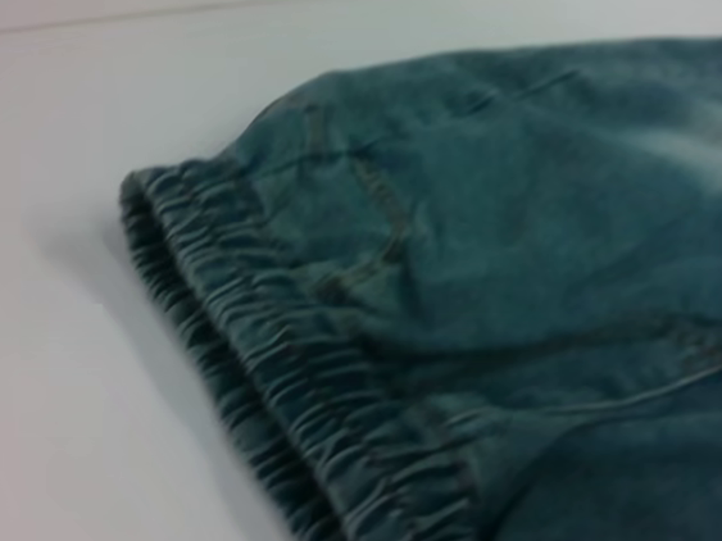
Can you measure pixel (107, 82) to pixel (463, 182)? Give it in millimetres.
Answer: Around 177 mm.
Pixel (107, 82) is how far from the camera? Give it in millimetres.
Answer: Around 378 mm.
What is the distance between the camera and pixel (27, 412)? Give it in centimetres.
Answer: Around 24.2 cm.
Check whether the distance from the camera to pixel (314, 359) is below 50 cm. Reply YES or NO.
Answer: YES.
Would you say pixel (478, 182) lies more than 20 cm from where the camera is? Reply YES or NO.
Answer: YES.
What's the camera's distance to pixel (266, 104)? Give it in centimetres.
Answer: Around 39.0 cm.
